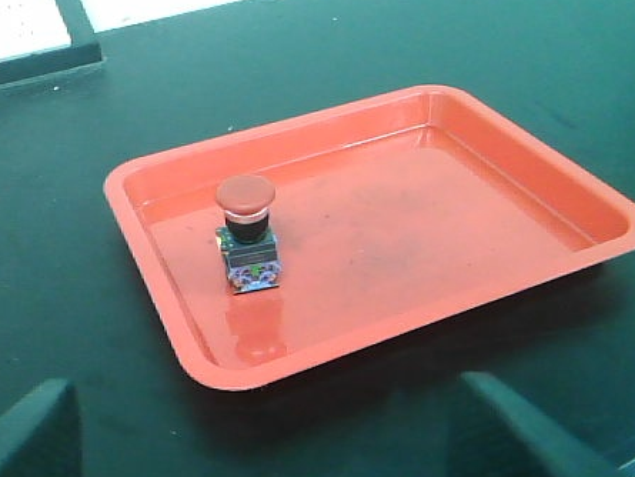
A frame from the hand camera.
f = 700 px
| measured fingertip distance to the red tray (centimeters) | 45 |
